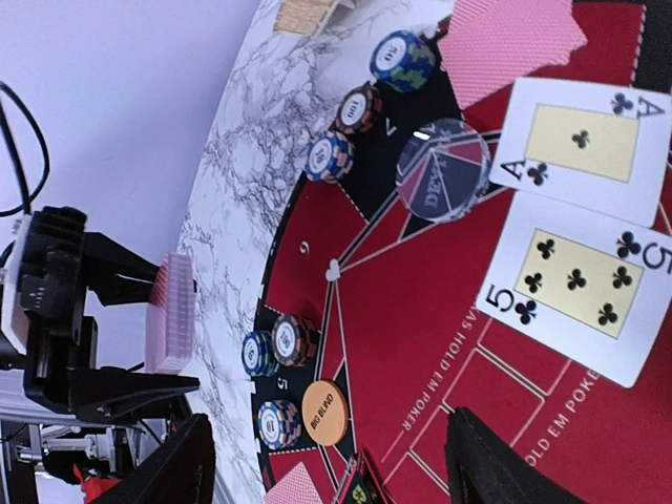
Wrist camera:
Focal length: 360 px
Input: i need the depth for point (371,339)
A rough figure will do. Reply in plain English.
Output: Looks like 22 centimetres.
Input: i need the depth for point (566,148)
A rough figure will do. Reply in plain English.
Output: Looks like 14 centimetres.
Input: i need the depth for point (554,150)
A rough figure will do. Reply in plain English.
Output: Looks like 15 centimetres.
Input: i need the depth for point (64,387)
A rough figure will do. Reply in plain English.
Output: Looks like 15 centimetres.
Input: i need the depth for point (310,92)
A rough figure will do. Reply in plain English.
Output: Looks like 34 centimetres.
Input: i need the depth for point (487,240)
A rough figure will do. Reply in plain English.
Output: Looks like 17 centimetres.
